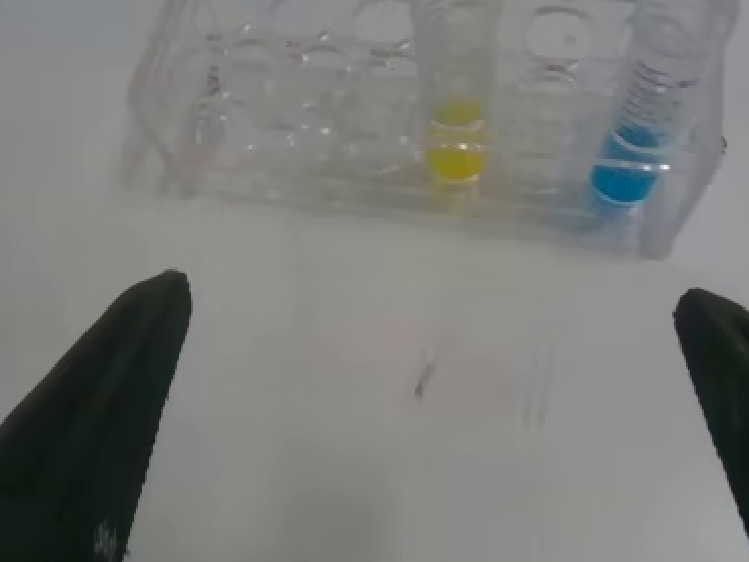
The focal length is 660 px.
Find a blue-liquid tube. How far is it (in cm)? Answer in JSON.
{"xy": [688, 5], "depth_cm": 20.9}
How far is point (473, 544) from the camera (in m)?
0.273
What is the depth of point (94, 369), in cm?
8.8
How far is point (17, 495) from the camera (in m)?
0.072
